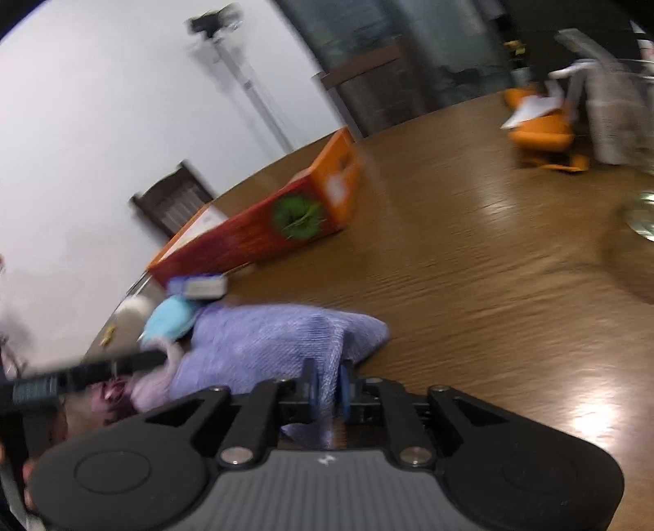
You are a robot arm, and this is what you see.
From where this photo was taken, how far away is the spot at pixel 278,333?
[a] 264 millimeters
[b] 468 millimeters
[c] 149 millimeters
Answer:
c
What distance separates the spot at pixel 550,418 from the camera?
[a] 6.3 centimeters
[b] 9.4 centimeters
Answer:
b
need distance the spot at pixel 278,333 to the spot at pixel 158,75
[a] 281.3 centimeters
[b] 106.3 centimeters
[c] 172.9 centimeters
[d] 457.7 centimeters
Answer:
c
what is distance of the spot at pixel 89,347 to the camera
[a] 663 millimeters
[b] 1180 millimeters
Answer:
a
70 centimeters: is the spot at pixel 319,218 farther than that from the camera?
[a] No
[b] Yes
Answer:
a
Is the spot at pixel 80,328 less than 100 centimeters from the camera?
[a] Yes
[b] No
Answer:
a
